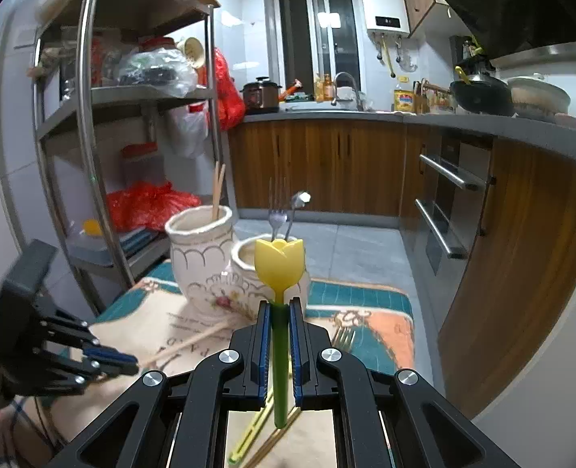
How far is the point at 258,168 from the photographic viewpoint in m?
1.70

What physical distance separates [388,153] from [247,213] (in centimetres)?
110.7

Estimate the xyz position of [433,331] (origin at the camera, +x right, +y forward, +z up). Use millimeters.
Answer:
(522, 728, -338)

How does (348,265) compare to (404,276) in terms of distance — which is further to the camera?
(348,265)

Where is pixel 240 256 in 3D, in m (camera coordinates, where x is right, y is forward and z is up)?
(-0.055, 0.282, -0.026)

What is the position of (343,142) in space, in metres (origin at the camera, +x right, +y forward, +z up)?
(0.351, 1.479, 0.582)

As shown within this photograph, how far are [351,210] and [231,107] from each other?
40.90 inches

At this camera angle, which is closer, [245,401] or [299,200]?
[245,401]

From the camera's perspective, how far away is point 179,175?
117.8 centimetres

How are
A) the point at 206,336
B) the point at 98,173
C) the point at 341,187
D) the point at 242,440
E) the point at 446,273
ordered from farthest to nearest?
the point at 341,187, the point at 446,273, the point at 98,173, the point at 206,336, the point at 242,440

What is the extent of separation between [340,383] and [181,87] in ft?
2.53

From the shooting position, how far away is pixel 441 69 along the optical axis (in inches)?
49.92

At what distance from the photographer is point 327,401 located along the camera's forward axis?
6.1 centimetres

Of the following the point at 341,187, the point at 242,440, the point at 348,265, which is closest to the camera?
the point at 242,440

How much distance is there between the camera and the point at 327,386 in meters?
0.06

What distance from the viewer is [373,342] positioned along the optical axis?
0.850 feet

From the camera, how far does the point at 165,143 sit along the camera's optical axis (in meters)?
1.03

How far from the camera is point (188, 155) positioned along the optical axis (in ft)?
3.68

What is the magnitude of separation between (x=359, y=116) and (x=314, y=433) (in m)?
1.56

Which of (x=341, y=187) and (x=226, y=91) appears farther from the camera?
(x=341, y=187)

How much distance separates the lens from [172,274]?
39.9 cm

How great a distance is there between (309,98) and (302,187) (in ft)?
2.95

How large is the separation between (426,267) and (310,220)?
977mm
